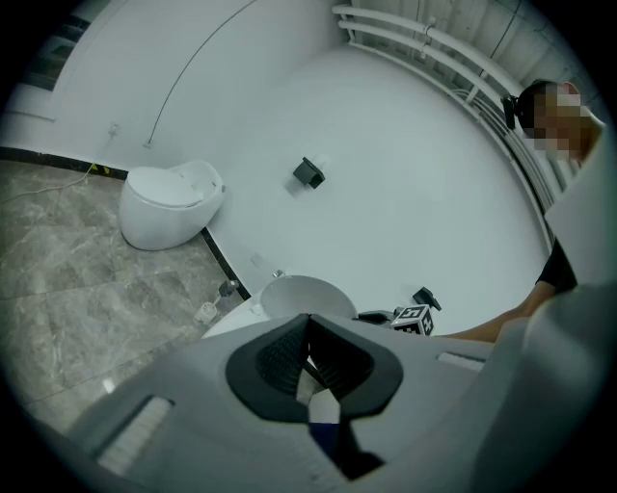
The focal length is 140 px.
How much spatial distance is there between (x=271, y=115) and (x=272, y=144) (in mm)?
354

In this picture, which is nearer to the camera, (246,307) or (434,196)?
(246,307)

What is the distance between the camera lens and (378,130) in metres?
0.84

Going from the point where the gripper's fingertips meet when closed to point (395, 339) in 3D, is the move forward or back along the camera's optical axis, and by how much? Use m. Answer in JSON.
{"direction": "back", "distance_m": 0.053}

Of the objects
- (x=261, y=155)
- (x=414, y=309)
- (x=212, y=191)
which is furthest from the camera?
(x=261, y=155)

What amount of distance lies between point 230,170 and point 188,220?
64.0 centimetres

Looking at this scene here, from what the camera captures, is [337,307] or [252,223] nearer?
[337,307]

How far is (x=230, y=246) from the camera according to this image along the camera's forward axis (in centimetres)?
115.3

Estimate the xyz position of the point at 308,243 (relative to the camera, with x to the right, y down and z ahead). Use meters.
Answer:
(-0.001, -0.006, 0.990)

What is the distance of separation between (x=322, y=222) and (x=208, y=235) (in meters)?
1.06

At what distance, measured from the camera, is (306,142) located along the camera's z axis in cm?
97.7

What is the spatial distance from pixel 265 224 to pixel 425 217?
3.689ft

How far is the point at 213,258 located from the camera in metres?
1.18

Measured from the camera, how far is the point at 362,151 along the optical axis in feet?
2.90

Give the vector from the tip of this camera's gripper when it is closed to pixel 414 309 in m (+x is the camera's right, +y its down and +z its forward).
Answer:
(0.238, 0.100, 0.168)

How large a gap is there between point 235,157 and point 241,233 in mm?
719

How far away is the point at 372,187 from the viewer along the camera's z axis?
0.88 m

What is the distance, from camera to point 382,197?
866 millimetres

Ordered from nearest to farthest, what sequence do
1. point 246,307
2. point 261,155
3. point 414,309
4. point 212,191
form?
point 414,309, point 246,307, point 212,191, point 261,155

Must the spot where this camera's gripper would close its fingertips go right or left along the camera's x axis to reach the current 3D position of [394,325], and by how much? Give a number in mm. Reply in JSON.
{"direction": "right", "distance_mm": 178}

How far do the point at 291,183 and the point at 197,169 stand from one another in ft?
2.31

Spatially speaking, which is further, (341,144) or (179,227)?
(341,144)

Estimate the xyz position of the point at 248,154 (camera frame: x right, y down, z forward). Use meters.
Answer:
(-0.524, -0.784, 1.104)

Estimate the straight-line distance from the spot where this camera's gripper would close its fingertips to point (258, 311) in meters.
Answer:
0.57

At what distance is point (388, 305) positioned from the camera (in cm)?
86.4

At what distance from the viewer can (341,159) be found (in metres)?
0.92

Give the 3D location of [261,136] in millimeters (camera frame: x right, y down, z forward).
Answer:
(-406, -944, 1070)
